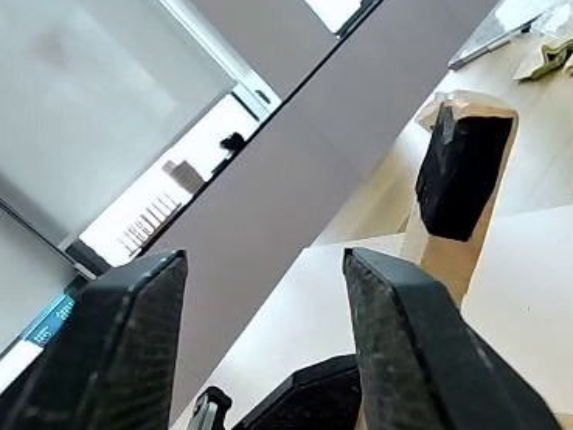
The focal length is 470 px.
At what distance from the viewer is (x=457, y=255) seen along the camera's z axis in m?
0.119

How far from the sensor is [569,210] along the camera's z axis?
0.491m

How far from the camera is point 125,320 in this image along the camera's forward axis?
6.5 centimetres

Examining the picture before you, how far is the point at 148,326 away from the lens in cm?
7.0

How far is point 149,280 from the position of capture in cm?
7.5

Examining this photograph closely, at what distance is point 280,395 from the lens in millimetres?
169

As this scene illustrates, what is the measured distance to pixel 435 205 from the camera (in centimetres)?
11.7

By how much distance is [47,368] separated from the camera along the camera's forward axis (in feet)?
0.194
